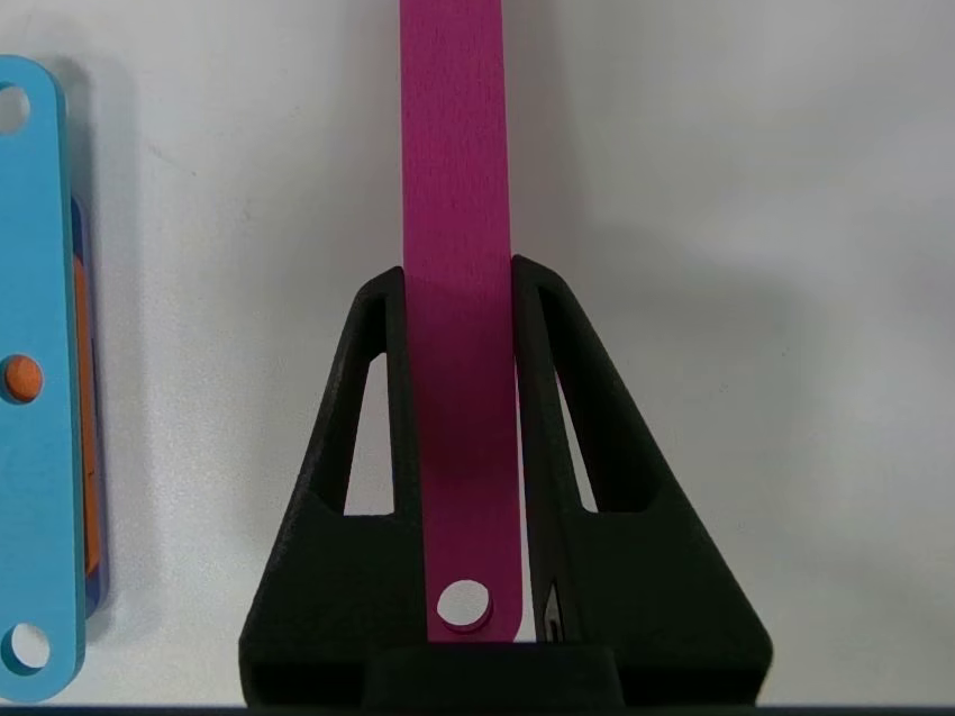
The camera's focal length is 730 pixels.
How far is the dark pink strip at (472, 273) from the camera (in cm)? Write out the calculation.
Actual size ~ 1.8 cm
Edge pixels: (403, 276), (510, 272)
Size in pixels = sqrt((510 - 403)**2 + (276 - 272)**2) = 107 px
Depth = focal length * actual size / size in pixels = 730 * 1.8 / 107 = 12.3 cm
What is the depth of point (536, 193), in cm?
14.0
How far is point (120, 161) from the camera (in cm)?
14.5
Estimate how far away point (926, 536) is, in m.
0.136
